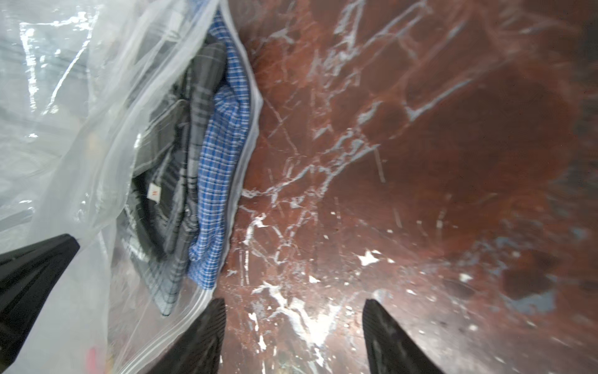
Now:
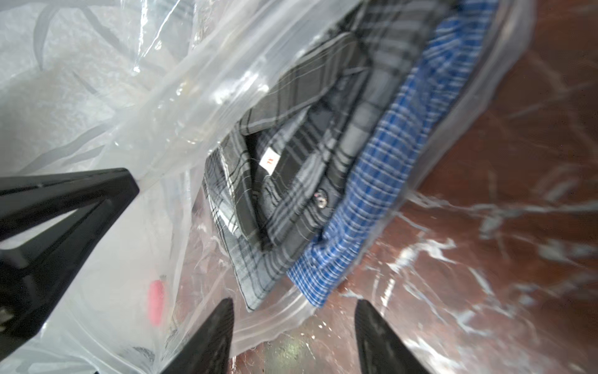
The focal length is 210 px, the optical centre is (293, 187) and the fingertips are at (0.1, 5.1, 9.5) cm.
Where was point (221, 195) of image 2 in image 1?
[128, 231]
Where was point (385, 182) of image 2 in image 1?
[213, 188]
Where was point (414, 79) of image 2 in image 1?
[212, 126]
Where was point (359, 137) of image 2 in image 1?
[193, 165]
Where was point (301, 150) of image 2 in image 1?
[171, 180]
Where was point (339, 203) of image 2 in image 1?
[198, 209]
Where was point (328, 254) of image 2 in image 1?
[199, 247]
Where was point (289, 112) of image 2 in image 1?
[158, 155]
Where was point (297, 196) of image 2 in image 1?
[175, 213]
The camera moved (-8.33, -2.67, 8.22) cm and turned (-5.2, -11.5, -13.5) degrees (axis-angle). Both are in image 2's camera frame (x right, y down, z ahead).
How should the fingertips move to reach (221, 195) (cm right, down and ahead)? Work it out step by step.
Match in image 1: (128, 231)
Lens distortion: small
Corrected for the turn = (128, 231) rotated by (5.2, 11.5, 13.5) degrees = (185, 177)
Parallax in x = 185 − 221 = -36 px
Pixels from centre = 185 − 293 = -108 px
Depth = (focal length × move right − pixels from centre × move ahead) / parallax = (210 × (-8.33) − (-108) × 8.22) / (-36) = (-1749.3 − (-887.76)) / (-36) = -861.54 / (-36) = 23.9 cm
Right of the camera = (x − centre x) × depth / focal length = (221 − 293) × 23.9 / 210 = -8.2 cm
Down from the camera = (y − centre y) × depth / focal length = (195 − 187) × 23.9 / 210 = 0.9 cm
Offset = (right, down, depth) − fingertips = (-8.2, 0.9, 23.9) − (0.1, 5.1, 9.5) = (-8.3, -4.2, 14.4) cm
Between the fingers? no
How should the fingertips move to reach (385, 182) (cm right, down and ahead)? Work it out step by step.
Match in image 1: (213, 188)
Lens distortion: small
Corrected for the turn = (213, 188) rotated by (5.2, 11.5, 13.5) degrees = (262, 156)
Parallax in x = 262 − 385 = -123 px
Pixels from centre = 262 − 293 = -31 px
Depth = (focal length × move right − pixels from centre × move ahead) / parallax = (210 × (-8.33) − (-31) × 8.22) / (-123) = (-1749.3 − (-254.82)) / (-123) = -1494.48 / (-123) = 12.2 cm
Right of the camera = (x − centre x) × depth / focal length = (385 − 293) × 12.2 / 210 = 5.3 cm
Down from the camera = (y − centre y) × depth / focal length = (182 − 187) × 12.2 / 210 = -0.3 cm
Offset = (right, down, depth) − fingertips = (5.3, -0.3, 12.2) − (0.1, 5.1, 9.5) = (5.2, -5.4, 2.7) cm
Between the fingers? no
